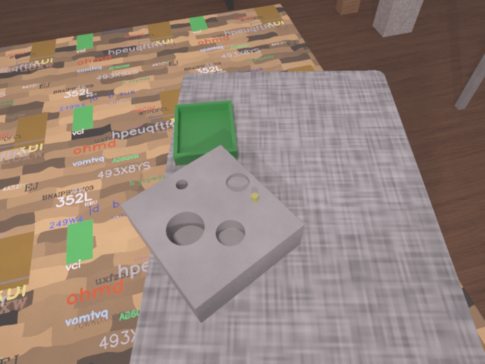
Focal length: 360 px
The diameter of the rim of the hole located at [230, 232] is 23 mm.
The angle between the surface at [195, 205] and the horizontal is 0 degrees.
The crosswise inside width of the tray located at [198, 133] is 56 mm.
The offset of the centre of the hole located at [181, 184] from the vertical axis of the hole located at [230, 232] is 65 mm.
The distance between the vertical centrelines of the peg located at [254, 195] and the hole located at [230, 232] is 37 mm.
